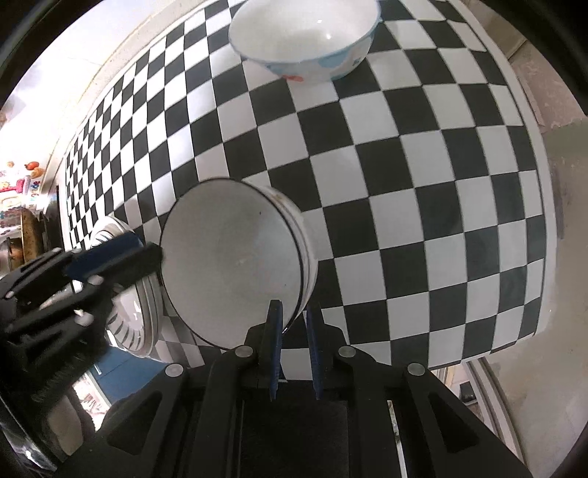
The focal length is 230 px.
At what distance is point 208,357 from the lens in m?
0.248

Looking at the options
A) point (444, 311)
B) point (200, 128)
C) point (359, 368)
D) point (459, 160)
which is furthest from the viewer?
point (200, 128)

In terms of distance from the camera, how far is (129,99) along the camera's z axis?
21.6 centimetres

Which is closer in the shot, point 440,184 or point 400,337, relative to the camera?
point 440,184

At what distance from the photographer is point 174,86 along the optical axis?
0.188m

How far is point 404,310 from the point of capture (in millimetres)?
166

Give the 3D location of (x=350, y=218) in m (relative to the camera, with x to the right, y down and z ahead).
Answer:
(0.043, -0.022, 0.166)

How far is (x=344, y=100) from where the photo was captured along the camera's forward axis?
0.478ft

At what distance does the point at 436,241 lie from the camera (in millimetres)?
148

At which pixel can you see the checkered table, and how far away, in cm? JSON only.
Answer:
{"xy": [423, 184], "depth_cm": 14.3}

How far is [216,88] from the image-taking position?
174mm

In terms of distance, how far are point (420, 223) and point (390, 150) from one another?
0.059m

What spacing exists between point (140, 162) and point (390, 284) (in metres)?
0.306

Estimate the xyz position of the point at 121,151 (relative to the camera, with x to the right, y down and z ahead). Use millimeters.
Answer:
(-248, -139, 234)

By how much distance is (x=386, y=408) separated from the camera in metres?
0.047

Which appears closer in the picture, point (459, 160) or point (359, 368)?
point (359, 368)

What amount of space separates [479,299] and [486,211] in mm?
74

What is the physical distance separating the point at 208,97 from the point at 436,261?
25.5cm
